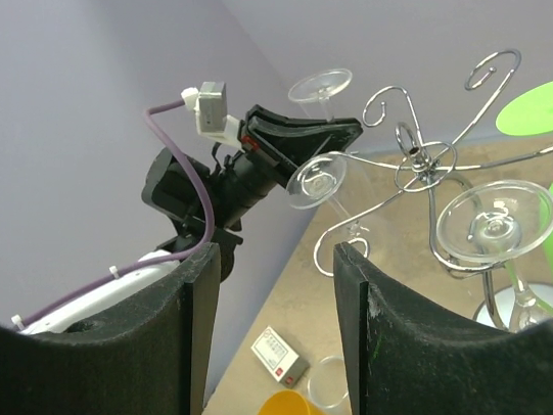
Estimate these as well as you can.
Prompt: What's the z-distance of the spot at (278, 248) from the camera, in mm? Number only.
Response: 958

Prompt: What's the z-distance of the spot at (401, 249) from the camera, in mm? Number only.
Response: 733

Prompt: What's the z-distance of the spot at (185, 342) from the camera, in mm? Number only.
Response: 94

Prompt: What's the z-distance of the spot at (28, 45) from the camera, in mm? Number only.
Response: 657

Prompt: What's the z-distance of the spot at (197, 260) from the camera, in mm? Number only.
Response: 125

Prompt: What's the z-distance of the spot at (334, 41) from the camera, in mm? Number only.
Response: 808

